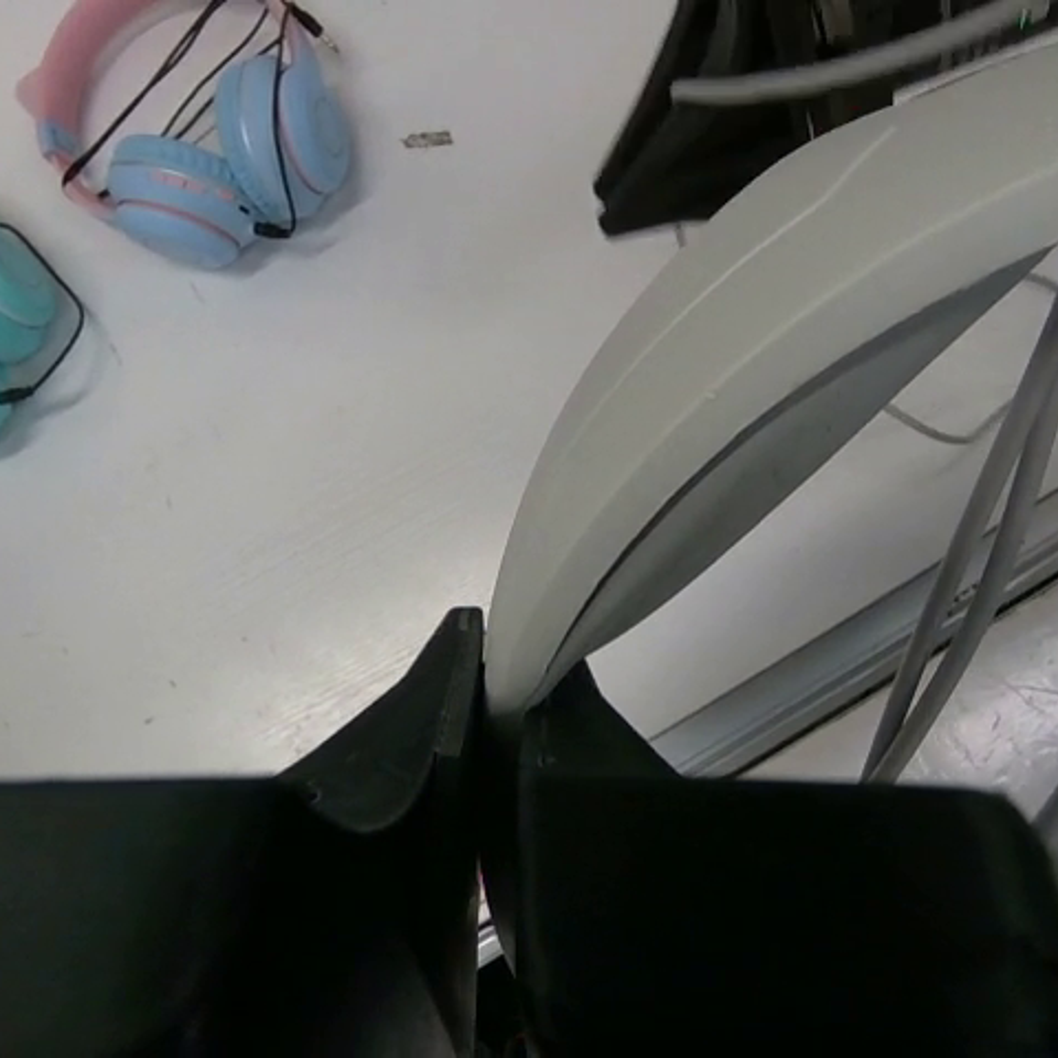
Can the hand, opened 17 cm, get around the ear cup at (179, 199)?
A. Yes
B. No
A

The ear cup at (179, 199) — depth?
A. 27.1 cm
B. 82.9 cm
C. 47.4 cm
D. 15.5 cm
C

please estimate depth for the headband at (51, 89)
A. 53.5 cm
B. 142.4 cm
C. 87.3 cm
A

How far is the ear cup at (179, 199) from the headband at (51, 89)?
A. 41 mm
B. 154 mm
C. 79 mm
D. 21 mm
B

